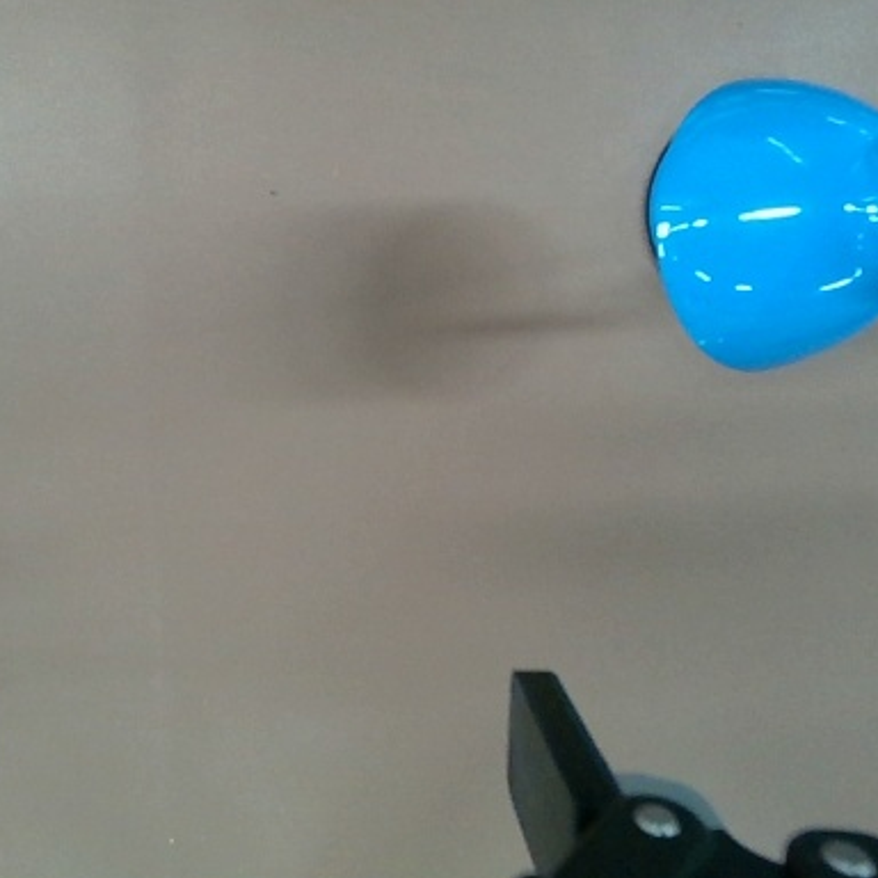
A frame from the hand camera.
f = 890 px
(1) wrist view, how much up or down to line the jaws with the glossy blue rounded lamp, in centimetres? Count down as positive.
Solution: -9.8
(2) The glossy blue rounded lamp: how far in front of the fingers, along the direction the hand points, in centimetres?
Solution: 16.8
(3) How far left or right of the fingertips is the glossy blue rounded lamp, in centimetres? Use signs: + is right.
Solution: +18.8
